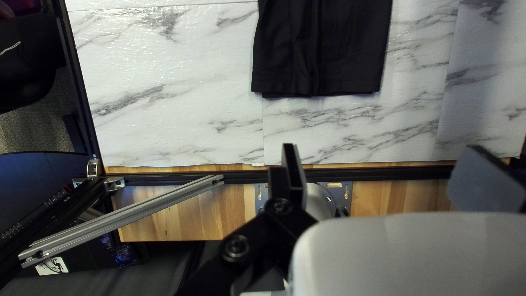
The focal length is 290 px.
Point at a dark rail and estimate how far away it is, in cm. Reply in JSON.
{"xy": [383, 174], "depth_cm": 53.6}
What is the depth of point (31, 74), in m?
0.931
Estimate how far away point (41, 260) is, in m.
0.358
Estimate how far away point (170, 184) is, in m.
0.552
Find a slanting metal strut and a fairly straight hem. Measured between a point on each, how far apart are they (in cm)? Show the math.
Slanting metal strut: pixel (131, 213), depth ≈ 44.3 cm
Fairly straight hem: pixel (342, 90), depth ≈ 48.1 cm
Offset across the image ≈ 39.0 cm
Depth offset = 48.1 - 44.3 = 3.8 cm
Total distance = √(offset across the image² + depth offset²) = √(39.0² + 3.8²) = 39.2 cm
